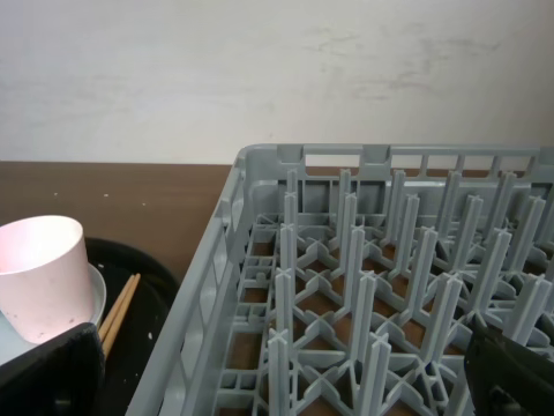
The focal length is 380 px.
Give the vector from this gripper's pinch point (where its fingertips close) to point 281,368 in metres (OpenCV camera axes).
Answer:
(0.002, 0.050, 0.104)

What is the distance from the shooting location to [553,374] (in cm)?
6.7

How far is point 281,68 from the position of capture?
563 millimetres

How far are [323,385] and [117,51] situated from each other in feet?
1.832

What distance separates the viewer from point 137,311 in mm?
340

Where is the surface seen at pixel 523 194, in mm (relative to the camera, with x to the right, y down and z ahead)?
(283, -15, 425)

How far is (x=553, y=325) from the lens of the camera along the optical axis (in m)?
0.296

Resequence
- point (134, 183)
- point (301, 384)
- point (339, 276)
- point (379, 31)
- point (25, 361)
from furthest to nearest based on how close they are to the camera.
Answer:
point (134, 183)
point (379, 31)
point (339, 276)
point (301, 384)
point (25, 361)

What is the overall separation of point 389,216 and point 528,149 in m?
0.169

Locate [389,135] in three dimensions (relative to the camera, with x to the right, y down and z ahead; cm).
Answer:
(18.0, -11.5, 59.6)

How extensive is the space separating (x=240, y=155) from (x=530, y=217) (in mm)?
284

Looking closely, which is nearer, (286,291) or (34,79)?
(286,291)

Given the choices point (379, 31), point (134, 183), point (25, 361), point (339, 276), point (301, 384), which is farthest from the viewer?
point (134, 183)

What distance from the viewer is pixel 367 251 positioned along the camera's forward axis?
393 mm

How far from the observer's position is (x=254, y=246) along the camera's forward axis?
417 millimetres

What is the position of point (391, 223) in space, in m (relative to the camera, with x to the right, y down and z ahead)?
(0.129, 0.017, 0.420)

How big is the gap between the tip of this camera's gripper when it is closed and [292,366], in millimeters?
192

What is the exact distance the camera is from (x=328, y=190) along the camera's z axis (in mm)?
449

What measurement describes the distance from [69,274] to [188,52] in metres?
0.401

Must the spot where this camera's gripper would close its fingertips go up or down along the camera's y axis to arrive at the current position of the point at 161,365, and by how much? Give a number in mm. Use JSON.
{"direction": "down", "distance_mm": 40}

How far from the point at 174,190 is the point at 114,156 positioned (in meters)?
0.175

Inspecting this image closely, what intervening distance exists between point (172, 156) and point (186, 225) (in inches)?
8.55

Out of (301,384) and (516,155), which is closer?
(301,384)

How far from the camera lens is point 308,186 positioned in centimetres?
44.9

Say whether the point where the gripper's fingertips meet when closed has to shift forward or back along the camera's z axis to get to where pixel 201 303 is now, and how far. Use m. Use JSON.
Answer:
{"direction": "forward", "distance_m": 0.140}

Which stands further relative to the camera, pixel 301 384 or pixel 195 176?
pixel 195 176

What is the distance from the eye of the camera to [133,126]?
24.83 inches
